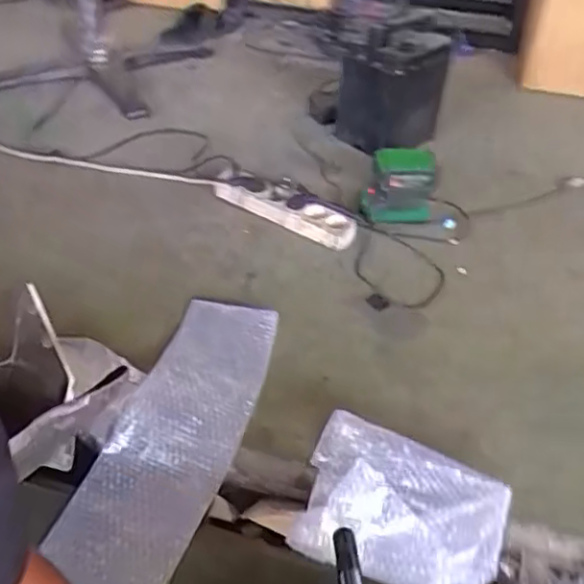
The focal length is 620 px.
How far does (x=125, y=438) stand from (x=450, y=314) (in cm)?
53.7

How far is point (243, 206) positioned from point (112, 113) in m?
0.501

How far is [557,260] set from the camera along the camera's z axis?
1121mm

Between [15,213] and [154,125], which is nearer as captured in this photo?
[15,213]

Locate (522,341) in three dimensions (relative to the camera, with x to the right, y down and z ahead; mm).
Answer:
(348, 75, 945)

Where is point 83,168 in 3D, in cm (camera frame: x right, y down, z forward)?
(-40.7, -24.0, 121.5)

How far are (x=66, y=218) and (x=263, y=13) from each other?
3.496ft

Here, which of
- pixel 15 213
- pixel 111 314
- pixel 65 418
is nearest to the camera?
pixel 65 418

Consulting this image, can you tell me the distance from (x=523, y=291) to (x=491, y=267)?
0.228 feet

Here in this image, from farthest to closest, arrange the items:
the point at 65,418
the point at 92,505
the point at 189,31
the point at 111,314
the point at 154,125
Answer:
1. the point at 189,31
2. the point at 154,125
3. the point at 111,314
4. the point at 92,505
5. the point at 65,418

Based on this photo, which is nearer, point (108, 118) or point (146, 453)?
point (146, 453)

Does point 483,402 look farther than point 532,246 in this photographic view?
No

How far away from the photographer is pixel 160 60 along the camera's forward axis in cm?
159.4

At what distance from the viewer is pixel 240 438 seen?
31.56 inches

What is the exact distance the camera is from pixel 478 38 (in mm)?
1811

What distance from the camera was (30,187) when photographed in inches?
46.69

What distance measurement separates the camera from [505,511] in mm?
706

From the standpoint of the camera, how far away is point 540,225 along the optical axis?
1.196 metres

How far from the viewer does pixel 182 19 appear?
1.808m

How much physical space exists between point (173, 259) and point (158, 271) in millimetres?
32

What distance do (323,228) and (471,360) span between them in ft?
1.115

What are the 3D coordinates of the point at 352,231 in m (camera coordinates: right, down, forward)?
(0.102, -0.104, 1.060)

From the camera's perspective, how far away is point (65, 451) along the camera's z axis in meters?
0.774
